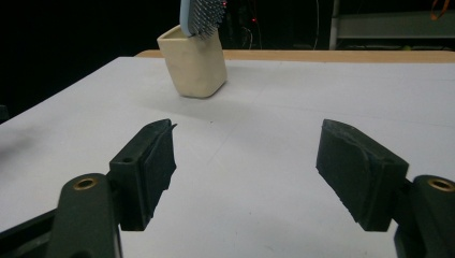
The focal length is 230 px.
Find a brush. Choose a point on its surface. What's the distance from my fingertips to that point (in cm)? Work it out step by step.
Where the fingertips would meet: pixel (245, 142), depth ~ 11.2 cm
Brush: pixel (201, 12), depth ~ 30.4 cm
Ahead = object depth - fingertip depth = 30.4 - 11.2 = 19.2 cm
Right of the fingertips ~ -4.3 cm
Down from the fingertips ~ -15.9 cm
Straight-line distance = sqrt(ahead**2 + right**2 + down**2) = sqrt(19.2**2 + (-4.3)**2 + (-15.9)**2) = 25.3 cm
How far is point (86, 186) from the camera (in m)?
0.067
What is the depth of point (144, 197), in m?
0.073
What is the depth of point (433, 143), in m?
0.240
